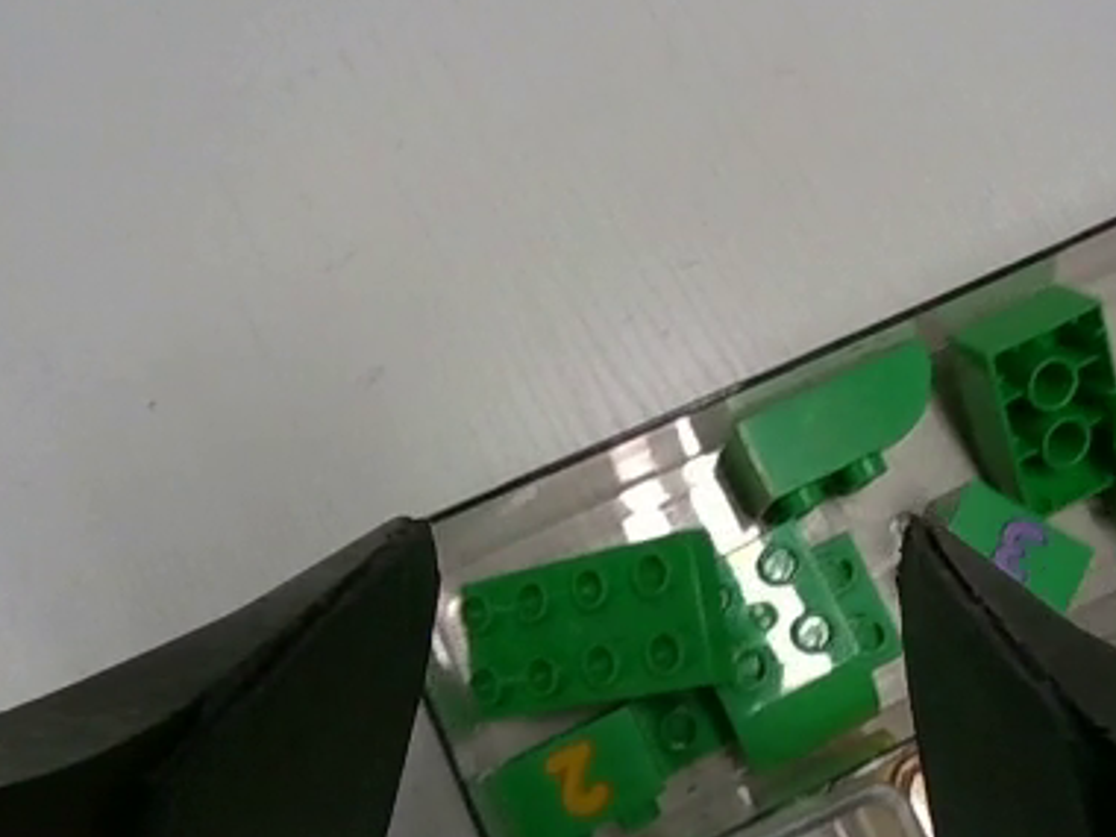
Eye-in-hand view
Prompt: width of the green lego at column 1038, row 377?
Options: 3.7 centimetres | 7.0 centimetres
Response: 3.7 centimetres

Prompt: How far does the green brick at column 1023, row 544 lie from the point of view of this shot?
Options: 25.3 centimetres | 39.1 centimetres | 16.3 centimetres | 60.5 centimetres
Response: 25.3 centimetres

